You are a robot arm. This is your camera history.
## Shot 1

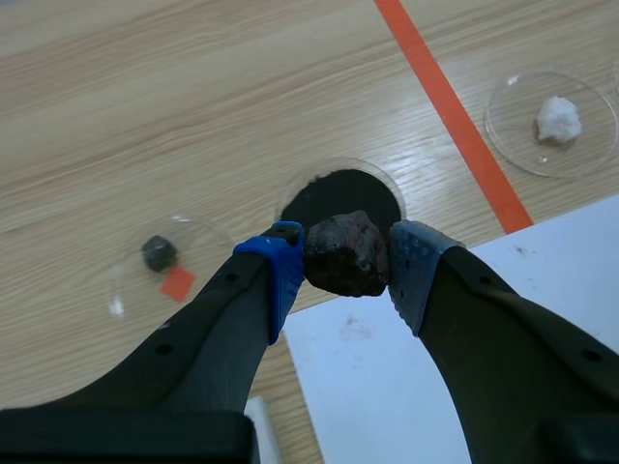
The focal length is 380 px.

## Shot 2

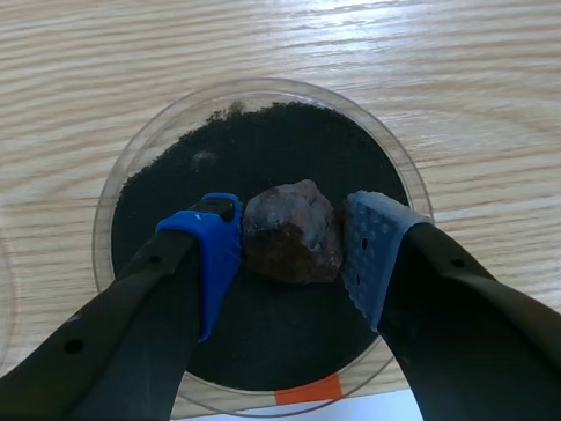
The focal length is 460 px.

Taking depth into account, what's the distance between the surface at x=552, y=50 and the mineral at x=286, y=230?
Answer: around 0.094 meters
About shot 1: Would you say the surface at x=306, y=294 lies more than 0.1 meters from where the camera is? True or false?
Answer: true
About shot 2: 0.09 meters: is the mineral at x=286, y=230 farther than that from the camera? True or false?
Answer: true
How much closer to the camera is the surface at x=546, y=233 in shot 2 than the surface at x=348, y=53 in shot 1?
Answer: 0.175 meters
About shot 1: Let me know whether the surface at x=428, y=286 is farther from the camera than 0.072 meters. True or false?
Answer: true
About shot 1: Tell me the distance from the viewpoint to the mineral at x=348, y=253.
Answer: around 0.129 meters
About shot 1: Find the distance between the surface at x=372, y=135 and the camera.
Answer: around 0.288 meters
